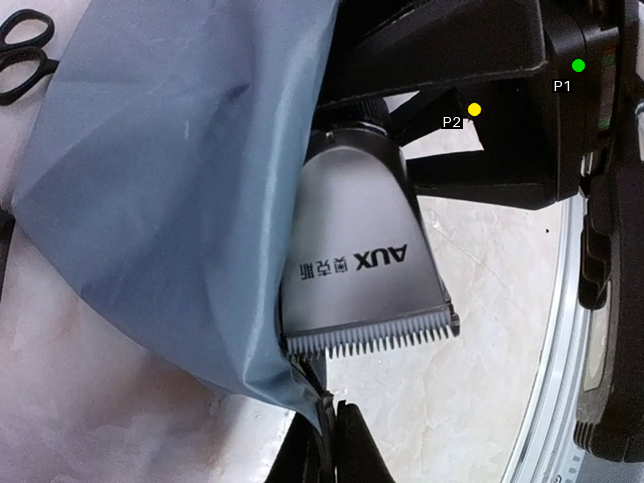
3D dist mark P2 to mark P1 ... 5.7cm
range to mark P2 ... 11.5cm
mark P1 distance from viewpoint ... 5.8cm
